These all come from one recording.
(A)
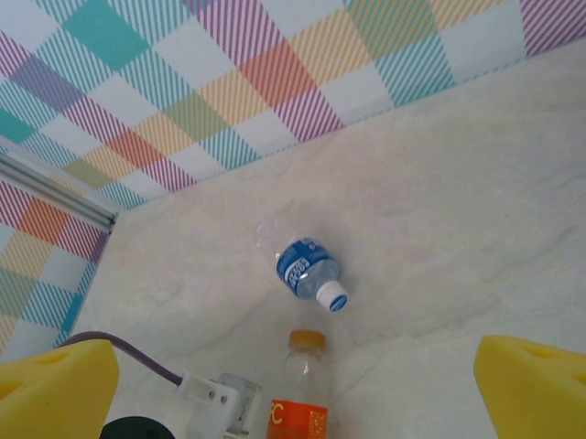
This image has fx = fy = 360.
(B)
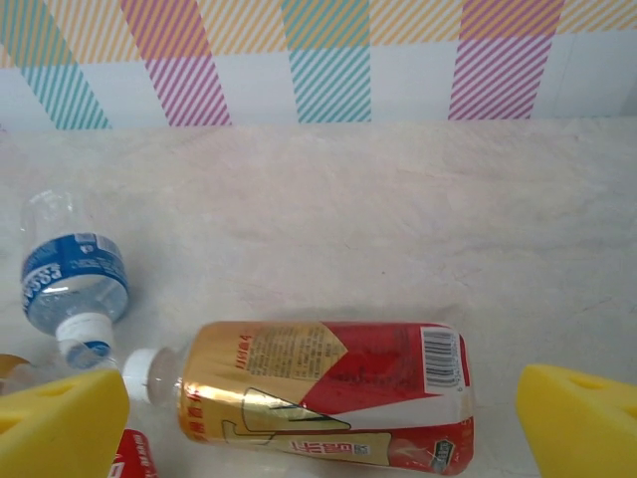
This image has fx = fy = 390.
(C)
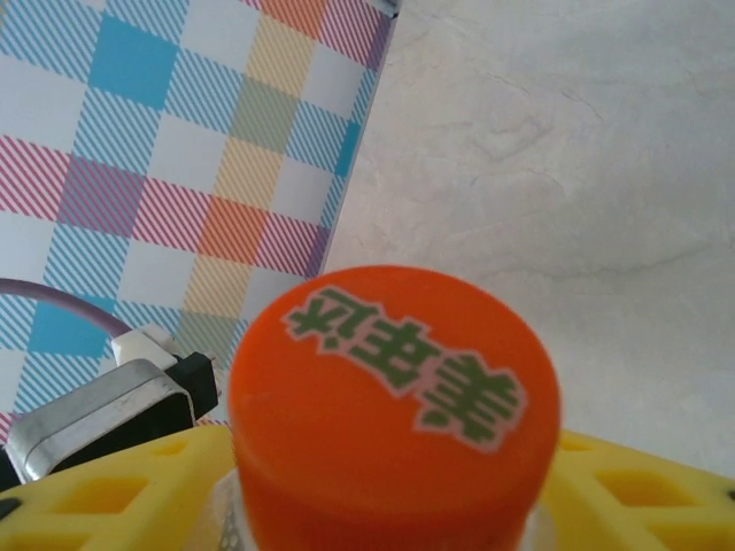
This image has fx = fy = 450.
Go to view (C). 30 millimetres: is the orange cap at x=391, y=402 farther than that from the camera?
yes

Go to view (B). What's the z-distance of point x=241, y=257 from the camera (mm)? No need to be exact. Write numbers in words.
three hundred twenty-seven millimetres

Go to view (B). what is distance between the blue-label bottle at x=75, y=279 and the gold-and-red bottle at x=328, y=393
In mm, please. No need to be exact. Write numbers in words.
one hundred ninety millimetres

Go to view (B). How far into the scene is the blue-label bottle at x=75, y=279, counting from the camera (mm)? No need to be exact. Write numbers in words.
two hundred fifty-eight millimetres

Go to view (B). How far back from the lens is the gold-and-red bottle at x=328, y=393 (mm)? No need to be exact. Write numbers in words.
one hundred seventy-six millimetres

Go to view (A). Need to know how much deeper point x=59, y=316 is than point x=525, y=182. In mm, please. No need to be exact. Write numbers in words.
four hundred thirty-seven millimetres

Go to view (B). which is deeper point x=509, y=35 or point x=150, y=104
point x=150, y=104

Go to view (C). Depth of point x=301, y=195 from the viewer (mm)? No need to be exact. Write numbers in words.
seven hundred six millimetres

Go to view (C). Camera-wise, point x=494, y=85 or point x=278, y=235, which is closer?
point x=494, y=85

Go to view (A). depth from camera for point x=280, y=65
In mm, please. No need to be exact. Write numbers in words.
five hundred sixteen millimetres

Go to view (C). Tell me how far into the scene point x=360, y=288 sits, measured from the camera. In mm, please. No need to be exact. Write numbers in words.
seventy-five millimetres

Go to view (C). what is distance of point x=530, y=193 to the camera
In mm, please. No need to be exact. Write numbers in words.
three hundred sixty-four millimetres

